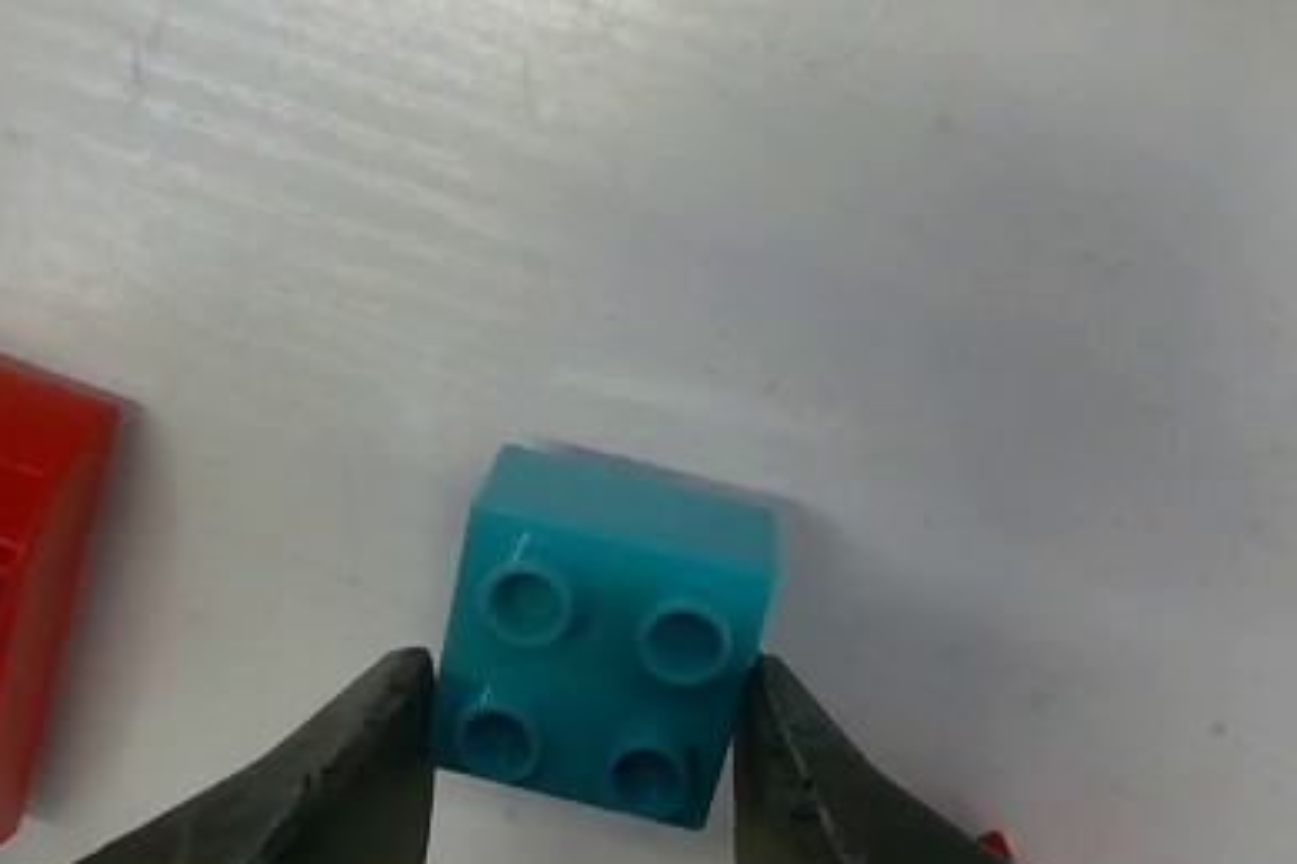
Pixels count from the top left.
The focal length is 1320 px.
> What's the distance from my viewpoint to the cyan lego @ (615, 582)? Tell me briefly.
From the lens, the cyan lego @ (615, 582) is about 137 millimeters away.
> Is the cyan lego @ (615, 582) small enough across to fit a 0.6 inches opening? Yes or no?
no
